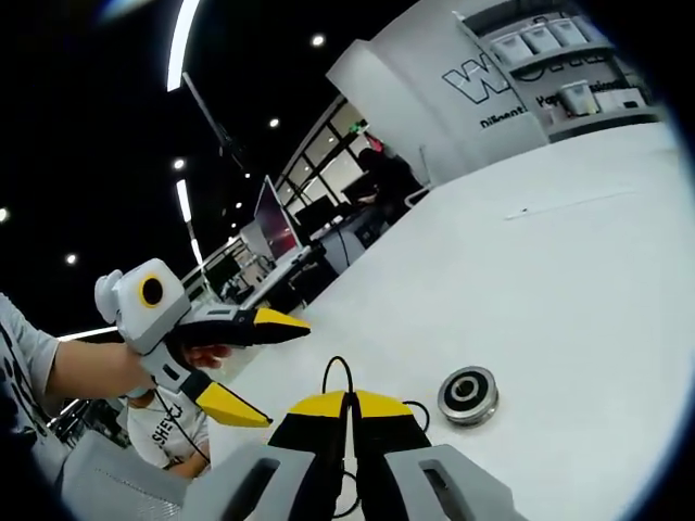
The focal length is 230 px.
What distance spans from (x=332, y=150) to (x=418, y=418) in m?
4.157

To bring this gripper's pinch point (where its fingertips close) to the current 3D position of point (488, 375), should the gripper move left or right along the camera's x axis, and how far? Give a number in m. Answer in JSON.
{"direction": "right", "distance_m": 0.088}

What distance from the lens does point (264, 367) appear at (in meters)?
0.412

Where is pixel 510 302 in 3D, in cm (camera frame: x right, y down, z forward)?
(15.6, 2.5, 18.3)

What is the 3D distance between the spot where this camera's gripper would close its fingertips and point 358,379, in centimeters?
11.8

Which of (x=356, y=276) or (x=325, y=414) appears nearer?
(x=325, y=414)

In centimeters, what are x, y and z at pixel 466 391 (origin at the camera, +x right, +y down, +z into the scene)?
(7.6, 7.5, 12.3)

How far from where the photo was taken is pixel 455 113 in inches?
65.37

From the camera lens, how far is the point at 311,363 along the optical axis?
12.80 inches

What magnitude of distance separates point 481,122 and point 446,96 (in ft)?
1.401

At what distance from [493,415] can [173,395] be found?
0.755 feet

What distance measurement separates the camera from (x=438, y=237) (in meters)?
0.450

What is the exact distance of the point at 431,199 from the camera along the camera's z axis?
2.735ft

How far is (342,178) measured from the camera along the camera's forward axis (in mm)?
3871

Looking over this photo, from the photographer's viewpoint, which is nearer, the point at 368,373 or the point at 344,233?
the point at 368,373

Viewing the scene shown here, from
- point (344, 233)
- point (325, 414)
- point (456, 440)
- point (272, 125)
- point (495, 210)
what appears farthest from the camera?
point (272, 125)

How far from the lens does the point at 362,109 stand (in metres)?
2.146

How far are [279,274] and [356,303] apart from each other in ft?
0.966

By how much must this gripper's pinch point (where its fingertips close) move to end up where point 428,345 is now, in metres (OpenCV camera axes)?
(0.074, 0.008, 0.088)

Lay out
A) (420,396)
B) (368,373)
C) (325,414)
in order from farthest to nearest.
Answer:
(368,373)
(420,396)
(325,414)

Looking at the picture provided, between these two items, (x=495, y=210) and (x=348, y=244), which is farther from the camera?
(x=348, y=244)

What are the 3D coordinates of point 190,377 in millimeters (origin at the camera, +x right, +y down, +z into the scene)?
(-120, 76, 130)

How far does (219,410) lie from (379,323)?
0.759ft

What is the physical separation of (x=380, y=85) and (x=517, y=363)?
8.759 feet

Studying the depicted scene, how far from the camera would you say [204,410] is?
0.382ft

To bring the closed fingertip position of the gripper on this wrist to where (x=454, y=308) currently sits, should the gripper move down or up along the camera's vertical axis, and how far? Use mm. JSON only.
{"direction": "up", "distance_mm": 25}

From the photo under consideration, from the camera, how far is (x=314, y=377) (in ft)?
0.938
